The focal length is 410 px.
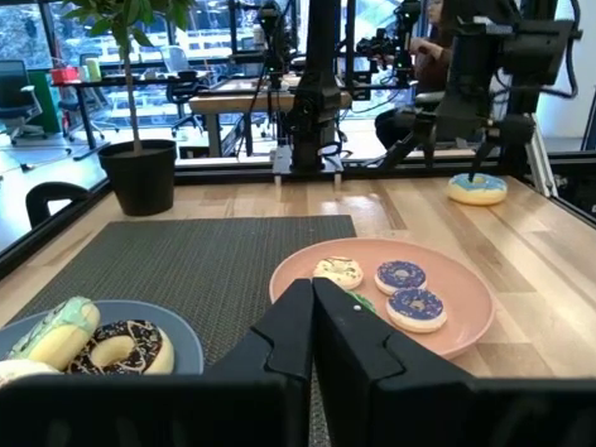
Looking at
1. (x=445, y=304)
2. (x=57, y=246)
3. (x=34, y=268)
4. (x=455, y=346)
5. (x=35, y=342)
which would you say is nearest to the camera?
(x=35, y=342)

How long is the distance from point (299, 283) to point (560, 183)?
0.759 m

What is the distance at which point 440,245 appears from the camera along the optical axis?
0.478 m

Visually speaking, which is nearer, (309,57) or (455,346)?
(455,346)

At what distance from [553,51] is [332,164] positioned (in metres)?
0.342

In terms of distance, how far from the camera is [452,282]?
388mm

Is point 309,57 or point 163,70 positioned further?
point 163,70

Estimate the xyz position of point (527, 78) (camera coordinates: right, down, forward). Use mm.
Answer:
(295, -186, 542)

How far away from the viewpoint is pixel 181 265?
0.444 metres

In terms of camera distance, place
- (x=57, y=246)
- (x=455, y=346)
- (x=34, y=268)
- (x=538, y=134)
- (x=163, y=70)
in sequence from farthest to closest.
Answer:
(x=163, y=70) → (x=538, y=134) → (x=57, y=246) → (x=34, y=268) → (x=455, y=346)

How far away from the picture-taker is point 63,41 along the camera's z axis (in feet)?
11.893

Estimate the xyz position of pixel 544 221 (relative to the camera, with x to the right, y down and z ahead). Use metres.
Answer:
(0.314, -0.002, 0.535)

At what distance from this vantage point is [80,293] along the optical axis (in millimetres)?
394

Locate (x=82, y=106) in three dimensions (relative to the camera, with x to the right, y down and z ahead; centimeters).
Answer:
(-189.4, -102.6, 349.6)

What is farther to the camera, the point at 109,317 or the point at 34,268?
the point at 34,268

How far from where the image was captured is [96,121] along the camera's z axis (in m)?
3.796

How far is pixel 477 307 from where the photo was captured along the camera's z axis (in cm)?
34.6

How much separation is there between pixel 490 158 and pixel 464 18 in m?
0.270

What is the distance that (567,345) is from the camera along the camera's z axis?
0.319 metres

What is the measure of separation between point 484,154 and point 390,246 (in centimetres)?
26.0

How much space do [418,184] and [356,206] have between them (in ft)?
0.473

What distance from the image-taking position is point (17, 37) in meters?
3.654

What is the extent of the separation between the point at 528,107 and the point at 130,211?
2.066 ft
